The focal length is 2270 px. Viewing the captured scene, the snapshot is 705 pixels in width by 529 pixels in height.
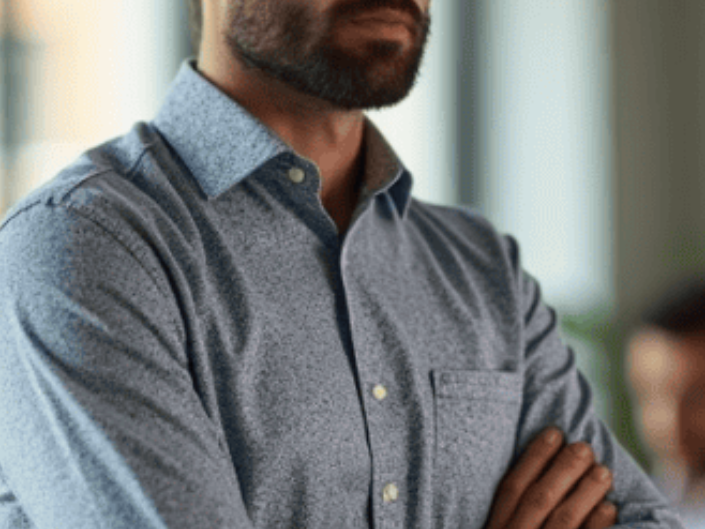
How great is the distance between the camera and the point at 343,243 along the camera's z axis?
1915 mm

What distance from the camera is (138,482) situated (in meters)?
1.68

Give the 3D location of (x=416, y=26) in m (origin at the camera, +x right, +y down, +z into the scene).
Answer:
(0.05, -0.20, 1.89)

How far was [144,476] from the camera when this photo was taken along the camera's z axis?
5.51 ft

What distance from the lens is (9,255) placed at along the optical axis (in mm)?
1791

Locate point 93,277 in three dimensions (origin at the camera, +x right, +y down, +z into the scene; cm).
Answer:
(-20, 1, 175)

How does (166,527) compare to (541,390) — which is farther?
(541,390)

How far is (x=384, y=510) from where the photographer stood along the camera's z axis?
6.11 feet

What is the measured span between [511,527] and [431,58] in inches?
167

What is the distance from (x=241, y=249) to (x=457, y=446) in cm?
26

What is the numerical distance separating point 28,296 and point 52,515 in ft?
0.55

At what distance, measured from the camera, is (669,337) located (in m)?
4.34

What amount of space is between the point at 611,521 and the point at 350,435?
0.33m

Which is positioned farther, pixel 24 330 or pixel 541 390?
pixel 541 390

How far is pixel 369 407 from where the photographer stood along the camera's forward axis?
186 centimetres

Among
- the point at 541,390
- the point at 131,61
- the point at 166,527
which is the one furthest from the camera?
the point at 131,61

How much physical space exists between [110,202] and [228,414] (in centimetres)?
19

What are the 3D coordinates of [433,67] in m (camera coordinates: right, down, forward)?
(0.22, -0.54, 6.20)

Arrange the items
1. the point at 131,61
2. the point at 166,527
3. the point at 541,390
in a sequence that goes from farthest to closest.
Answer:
the point at 131,61, the point at 541,390, the point at 166,527

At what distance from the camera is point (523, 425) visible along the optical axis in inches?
81.0

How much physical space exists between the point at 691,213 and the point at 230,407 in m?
4.64

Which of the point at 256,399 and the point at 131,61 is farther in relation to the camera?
the point at 131,61

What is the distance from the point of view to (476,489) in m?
1.96
